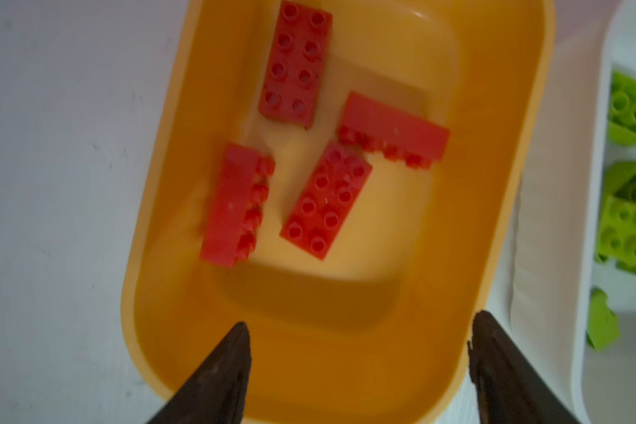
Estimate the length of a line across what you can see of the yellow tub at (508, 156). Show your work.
True size ~ 16.5 cm
Edge pixels: (158, 131), (509, 215)
Size in the image = sqrt((509 - 158)**2 + (215 - 131)**2) = 361 px
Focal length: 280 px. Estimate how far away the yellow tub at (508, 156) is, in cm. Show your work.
Depth = focal length * true size / size in the image = 280 * 16.5 / 361 = 12.8 cm
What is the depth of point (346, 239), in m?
0.191
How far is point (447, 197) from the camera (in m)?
0.178
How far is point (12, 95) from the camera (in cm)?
17.3
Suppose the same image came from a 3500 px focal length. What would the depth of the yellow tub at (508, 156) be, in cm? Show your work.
Depth = focal length * true size / size in the image = 3500 * 16.5 / 361 = 160.0 cm
